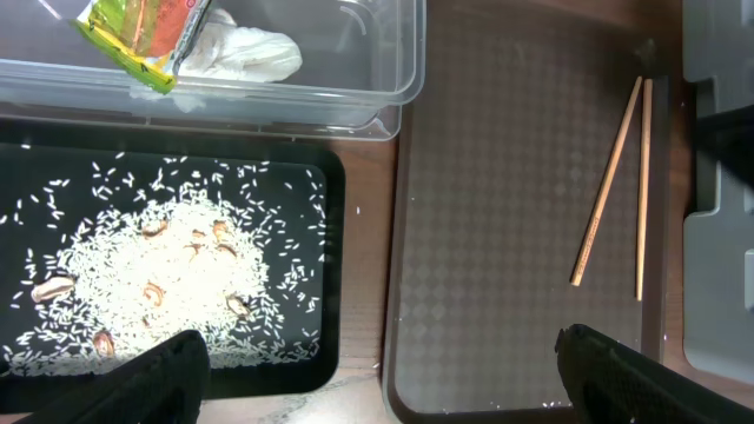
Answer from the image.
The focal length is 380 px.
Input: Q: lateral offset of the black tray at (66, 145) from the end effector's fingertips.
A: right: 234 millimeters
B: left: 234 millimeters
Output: B
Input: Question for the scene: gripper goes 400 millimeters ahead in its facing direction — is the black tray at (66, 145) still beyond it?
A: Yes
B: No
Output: B
